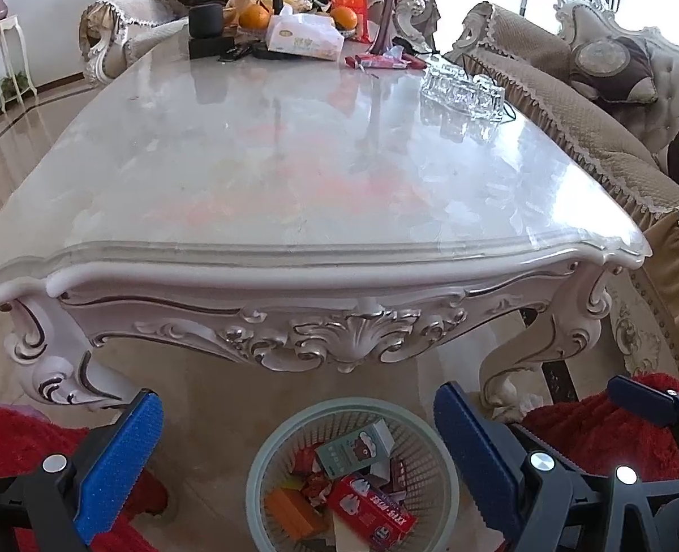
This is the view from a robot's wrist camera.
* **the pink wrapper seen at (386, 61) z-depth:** 56.0 cm
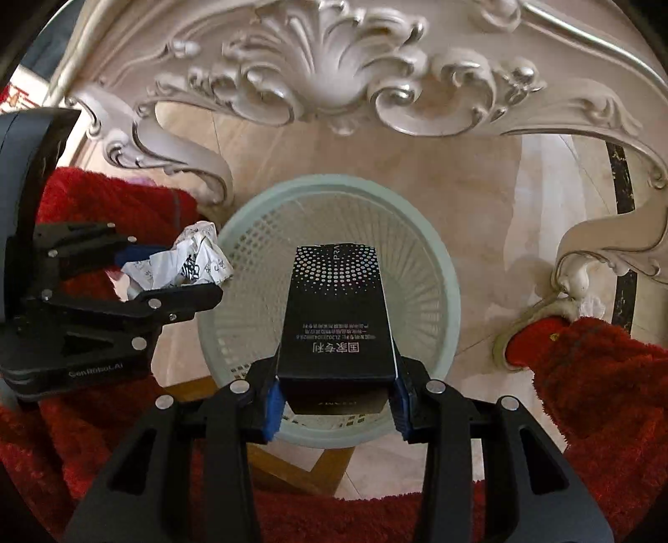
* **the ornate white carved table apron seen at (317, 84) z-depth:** 12.7 cm
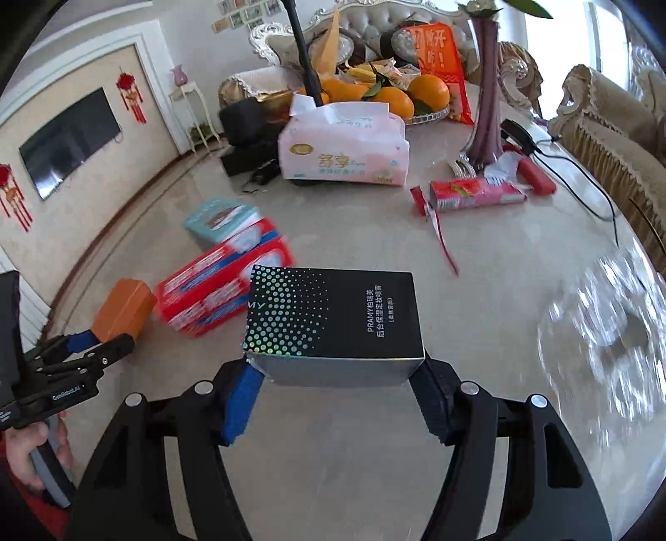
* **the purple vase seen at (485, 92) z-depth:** 19.2 cm
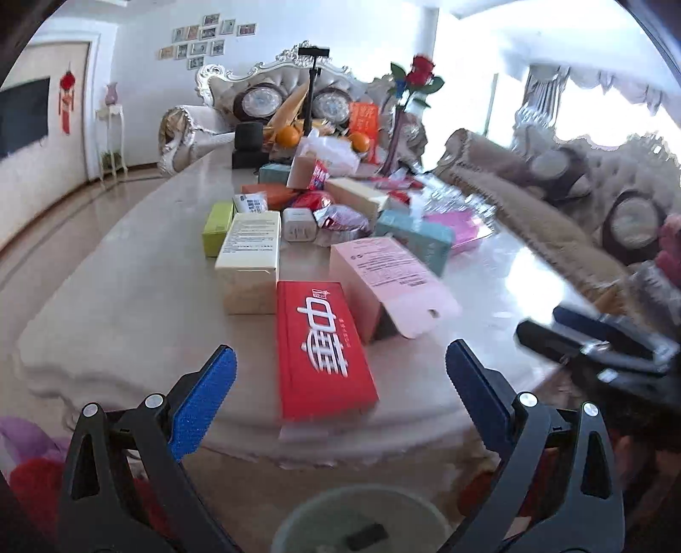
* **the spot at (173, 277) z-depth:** 22.1 cm
